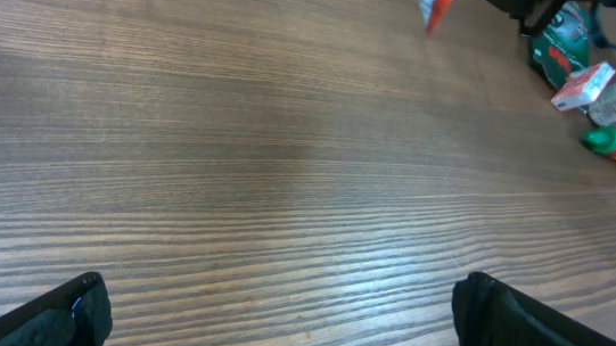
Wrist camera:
Depth estimate for pixel (255, 7), please. Measure in centimeters. Tell me briefly. Answer: The range from the camera to pixel (255, 7) is 37.5 cm.
Depth estimate for pixel (386, 90), please. Measure in centimeters. Tell me briefly. Answer: The range from the camera to pixel (386, 90) is 42.4 cm.
Depth estimate for pixel (202, 203), please. Measure in centimeters. Tell me briefly. Answer: The range from the camera to pixel (202, 203) is 28.3 cm.
Depth estimate for pixel (504, 249), please. Measure in centimeters. Tell me briefly. Answer: The range from the camera to pixel (504, 249) is 42.2 cm.
Depth estimate for pixel (219, 208), please. Measure in centimeters. Tell me briefly. Answer: The range from the camera to pixel (219, 208) is 28.7 cm.
Depth estimate for pixel (210, 166), please. Measure in centimeters. Tell me briefly. Answer: The range from the camera to pixel (210, 166) is 29.5 cm.
What distance is pixel (613, 202) from the camera at? Measure in centimeters. Tell me briefly. Answer: Measured from the camera, pixel (613, 202) is 56.5 cm away.
Roughly how far is pixel (219, 208) from pixel (504, 249) in the actual scene? Measure in centimeters. Tell me briefly. Answer: The actual distance between pixel (219, 208) and pixel (504, 249) is close to 32.3 cm.
